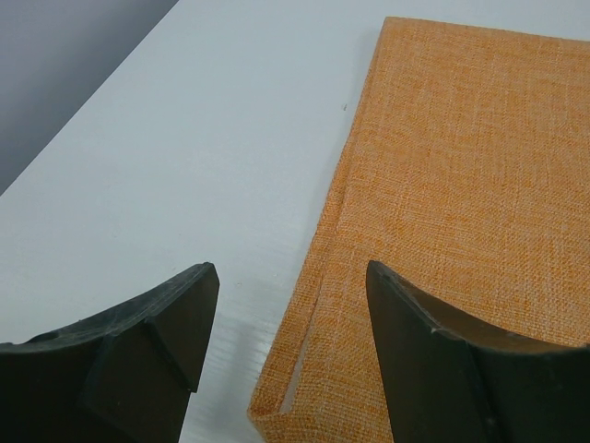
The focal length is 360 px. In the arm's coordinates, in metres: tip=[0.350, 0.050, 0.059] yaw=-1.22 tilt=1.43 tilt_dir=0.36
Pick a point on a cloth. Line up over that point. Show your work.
Cloth: at (459, 188)
Spot straight below the gripper: (293, 301)
Error right in the image ≈ 0.100 m
Error up in the image ≈ 0.071 m
Image right, in the arm's axes = (cos(yaw), sin(yaw)) = (cos(-1.22), sin(-1.22)) = (0.344, -0.939)
Image up, in the arm's axes = (-sin(yaw), cos(yaw)) = (0.939, 0.344)
Move = error right · image right + error up · image up = 0.100 · (0.344, -0.939) + 0.071 · (0.939, 0.344) = (0.101, -0.069) m
New position = tip + move = (0.350, 0.050) + (0.101, -0.069) = (0.451, -0.019) m
Length of the move = √(0.101² + (-0.069)²) = 0.122 m
Lined up already (within 0.02 m)? 0.122 ≥ 0.02, so no
